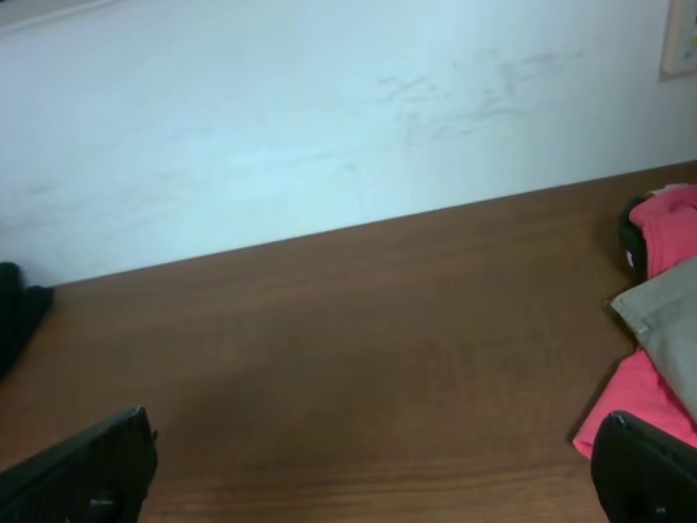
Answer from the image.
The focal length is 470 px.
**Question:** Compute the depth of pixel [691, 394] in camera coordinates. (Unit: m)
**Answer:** Around 0.374 m.

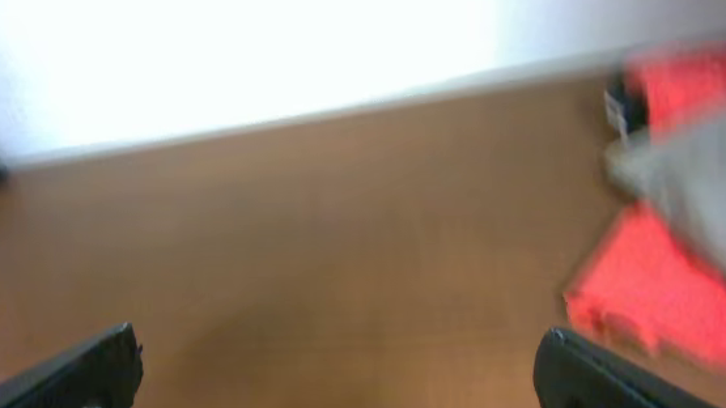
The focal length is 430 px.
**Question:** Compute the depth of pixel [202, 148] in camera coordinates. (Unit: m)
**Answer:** Around 0.594 m.

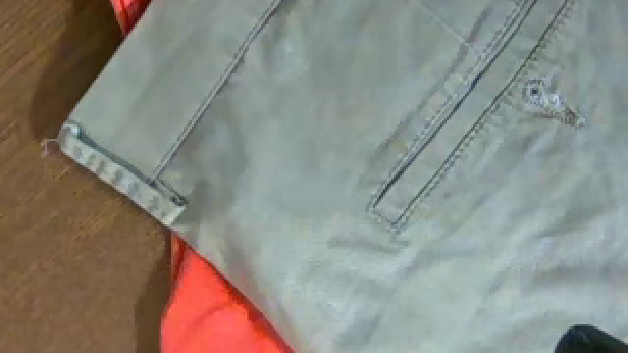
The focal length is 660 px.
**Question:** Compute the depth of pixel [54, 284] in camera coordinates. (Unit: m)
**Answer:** Around 0.241 m.

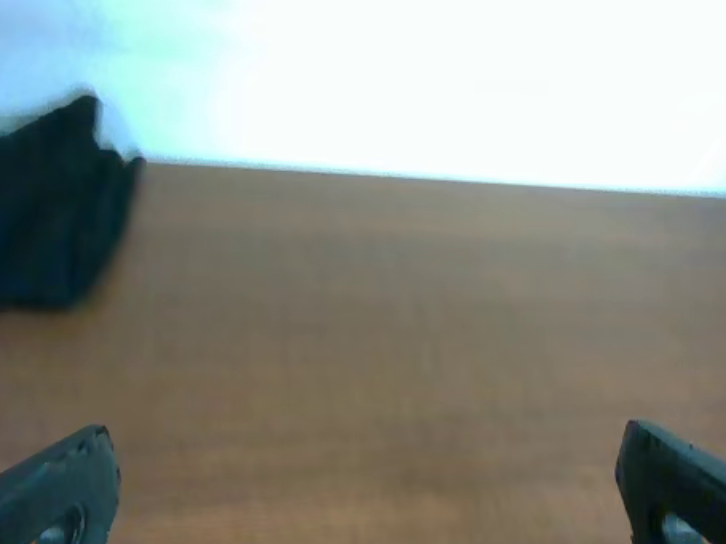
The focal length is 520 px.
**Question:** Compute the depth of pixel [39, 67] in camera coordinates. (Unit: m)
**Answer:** Around 0.510 m.

